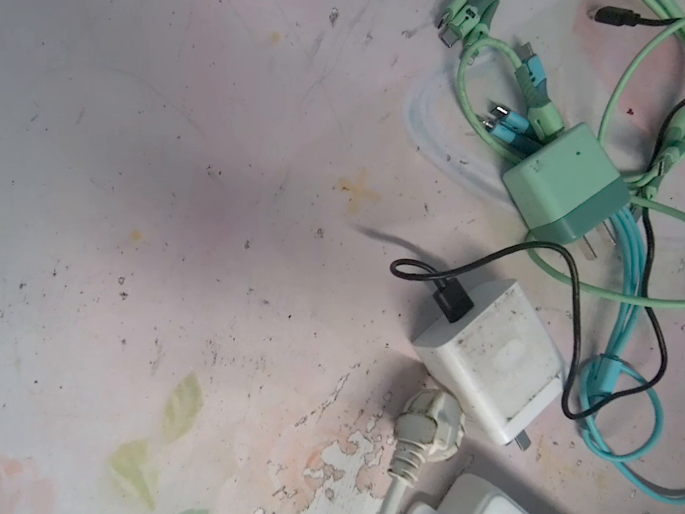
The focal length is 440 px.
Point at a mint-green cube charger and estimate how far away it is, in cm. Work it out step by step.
Pixel: (567, 187)
Edges: (539, 149), (592, 228)
Apparent span = √((592 − 539)² + (228 − 149)²) = 95 px
True span ≈ 4.7 cm
Distance from the camera = focal length × true span / apparent span = 440 × 4.7 / 95 = 21.8 cm
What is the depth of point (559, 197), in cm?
22.5
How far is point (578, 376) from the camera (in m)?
0.259
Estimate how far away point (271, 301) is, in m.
0.220
